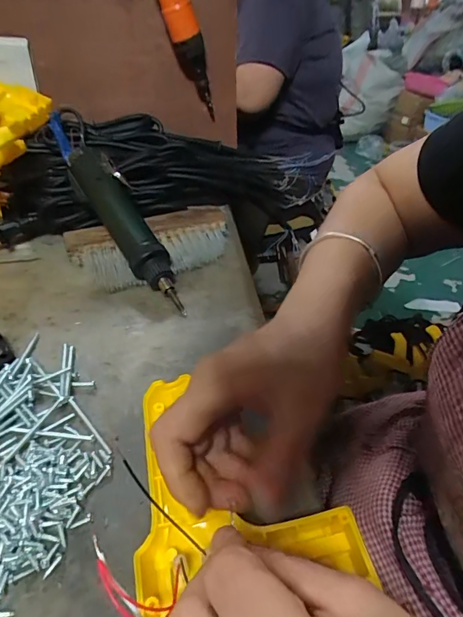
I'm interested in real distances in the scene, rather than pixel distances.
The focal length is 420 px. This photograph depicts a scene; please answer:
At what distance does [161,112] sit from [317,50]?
0.590m

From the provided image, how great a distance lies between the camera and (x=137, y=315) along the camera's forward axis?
0.413m

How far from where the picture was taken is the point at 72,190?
0.513 meters

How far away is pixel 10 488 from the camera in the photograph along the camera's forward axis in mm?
267

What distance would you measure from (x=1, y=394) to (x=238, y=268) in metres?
0.265

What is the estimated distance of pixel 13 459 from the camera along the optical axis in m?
0.286

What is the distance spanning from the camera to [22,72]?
1.854ft

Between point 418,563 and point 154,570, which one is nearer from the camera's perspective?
point 154,570

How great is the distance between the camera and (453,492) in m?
0.261

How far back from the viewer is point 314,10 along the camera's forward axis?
3.181ft

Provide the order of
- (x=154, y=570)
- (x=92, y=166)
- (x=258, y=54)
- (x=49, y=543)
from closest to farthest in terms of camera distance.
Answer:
(x=154, y=570) → (x=49, y=543) → (x=92, y=166) → (x=258, y=54)

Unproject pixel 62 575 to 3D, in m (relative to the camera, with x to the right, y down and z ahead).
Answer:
(-0.096, 0.151, 0.236)

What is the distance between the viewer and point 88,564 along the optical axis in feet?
0.780

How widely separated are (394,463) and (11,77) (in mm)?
672

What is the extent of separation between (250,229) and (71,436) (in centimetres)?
95.9

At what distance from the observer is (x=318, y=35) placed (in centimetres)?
100.8

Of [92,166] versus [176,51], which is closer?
[92,166]

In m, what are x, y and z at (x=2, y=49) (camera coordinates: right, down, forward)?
(-0.290, -0.329, 0.530)

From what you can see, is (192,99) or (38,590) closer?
(38,590)

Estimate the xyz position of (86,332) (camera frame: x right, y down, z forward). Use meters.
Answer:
(-0.137, 0.023, 0.396)

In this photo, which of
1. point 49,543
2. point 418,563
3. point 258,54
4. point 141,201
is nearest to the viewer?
point 49,543

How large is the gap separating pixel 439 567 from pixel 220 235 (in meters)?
0.393

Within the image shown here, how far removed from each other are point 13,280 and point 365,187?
379mm
